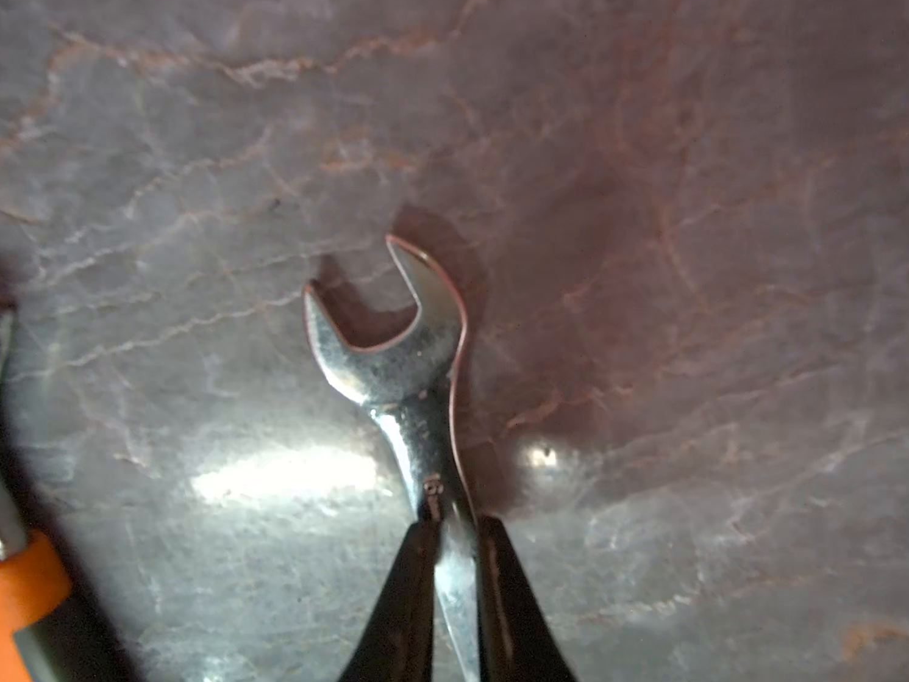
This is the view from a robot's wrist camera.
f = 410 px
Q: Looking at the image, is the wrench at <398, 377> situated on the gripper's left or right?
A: Left.
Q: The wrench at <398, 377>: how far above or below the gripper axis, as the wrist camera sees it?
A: 4 cm up.
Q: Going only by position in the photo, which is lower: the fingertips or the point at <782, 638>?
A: The point at <782, 638>.
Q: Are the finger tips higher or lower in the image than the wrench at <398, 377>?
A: Lower.
